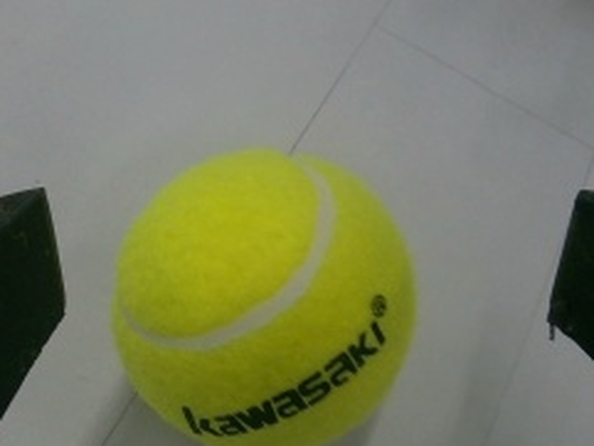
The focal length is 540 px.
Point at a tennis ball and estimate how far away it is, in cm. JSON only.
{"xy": [264, 311], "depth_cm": 9.0}
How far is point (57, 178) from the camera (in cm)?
15.8
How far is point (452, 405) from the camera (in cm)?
15.3
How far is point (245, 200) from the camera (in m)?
0.097
